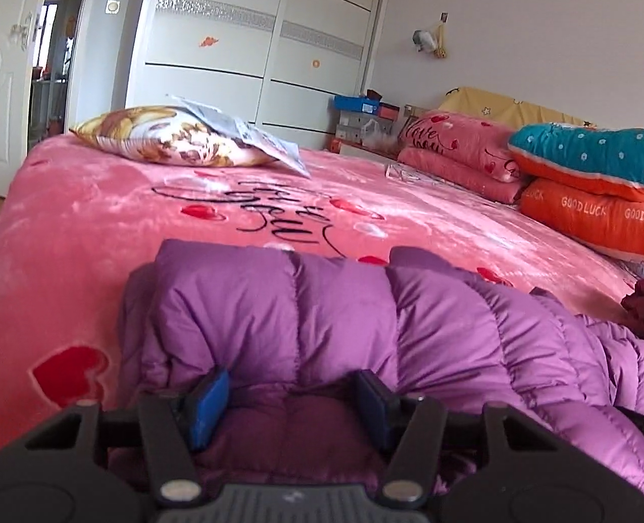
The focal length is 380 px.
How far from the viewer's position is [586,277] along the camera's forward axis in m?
0.670

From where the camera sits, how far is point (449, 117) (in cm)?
153.0

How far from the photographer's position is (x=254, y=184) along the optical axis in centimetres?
58.4

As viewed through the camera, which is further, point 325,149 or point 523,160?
point 325,149

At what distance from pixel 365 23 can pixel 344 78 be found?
449 millimetres

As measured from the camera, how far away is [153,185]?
466 mm

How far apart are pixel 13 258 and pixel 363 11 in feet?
8.727

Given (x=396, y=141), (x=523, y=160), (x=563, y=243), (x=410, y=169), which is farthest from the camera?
(x=396, y=141)

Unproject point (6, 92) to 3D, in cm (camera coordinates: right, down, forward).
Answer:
(-160.9, -94.8, 131.4)

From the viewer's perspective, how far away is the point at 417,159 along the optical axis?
1.610 metres

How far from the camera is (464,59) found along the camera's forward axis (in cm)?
183.6

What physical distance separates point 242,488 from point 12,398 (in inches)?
5.77

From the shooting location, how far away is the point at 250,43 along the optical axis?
6.232 ft

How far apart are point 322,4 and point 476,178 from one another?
155.6 centimetres

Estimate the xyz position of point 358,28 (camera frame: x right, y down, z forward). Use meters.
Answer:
(0.279, -1.600, 2.228)

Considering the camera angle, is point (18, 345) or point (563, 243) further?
point (563, 243)

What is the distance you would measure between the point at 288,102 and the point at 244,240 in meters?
2.117

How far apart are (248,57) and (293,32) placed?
347 millimetres

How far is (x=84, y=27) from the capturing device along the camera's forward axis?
165.0 centimetres

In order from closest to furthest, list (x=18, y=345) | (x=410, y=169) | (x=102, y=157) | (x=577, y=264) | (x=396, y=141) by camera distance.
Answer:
(x=18, y=345), (x=102, y=157), (x=577, y=264), (x=410, y=169), (x=396, y=141)

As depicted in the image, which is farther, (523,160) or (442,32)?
(442,32)

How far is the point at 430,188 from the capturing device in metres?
1.148

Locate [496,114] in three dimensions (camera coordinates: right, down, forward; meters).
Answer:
(0.892, -0.755, 1.682)
